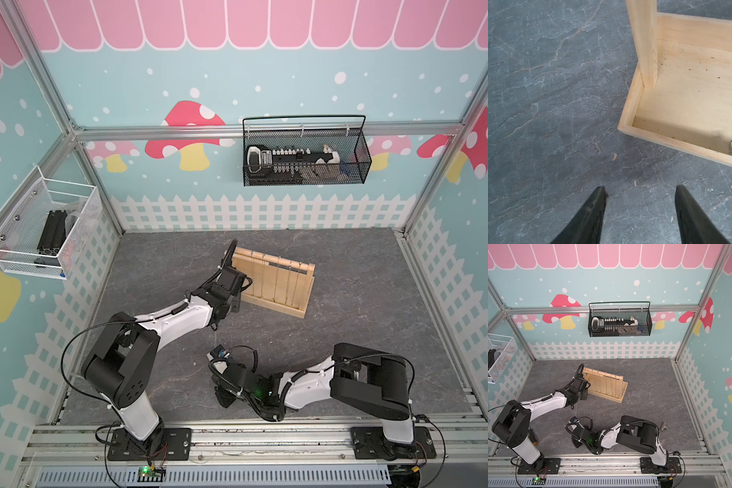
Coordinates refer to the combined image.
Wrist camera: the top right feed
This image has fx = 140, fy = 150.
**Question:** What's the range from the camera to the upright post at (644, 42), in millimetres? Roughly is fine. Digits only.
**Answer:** 109

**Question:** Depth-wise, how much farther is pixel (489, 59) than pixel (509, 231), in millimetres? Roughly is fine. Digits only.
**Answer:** 90

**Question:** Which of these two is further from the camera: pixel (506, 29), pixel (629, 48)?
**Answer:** pixel (506, 29)

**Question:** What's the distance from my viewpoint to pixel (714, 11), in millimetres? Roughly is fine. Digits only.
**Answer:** 177

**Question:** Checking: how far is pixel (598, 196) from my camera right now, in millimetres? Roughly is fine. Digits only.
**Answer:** 88

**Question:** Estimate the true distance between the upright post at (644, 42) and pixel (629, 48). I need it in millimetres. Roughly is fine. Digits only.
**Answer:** 110

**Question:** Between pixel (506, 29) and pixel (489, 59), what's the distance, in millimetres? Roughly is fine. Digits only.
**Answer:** 64

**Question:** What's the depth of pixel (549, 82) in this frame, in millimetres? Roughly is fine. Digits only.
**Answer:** 240

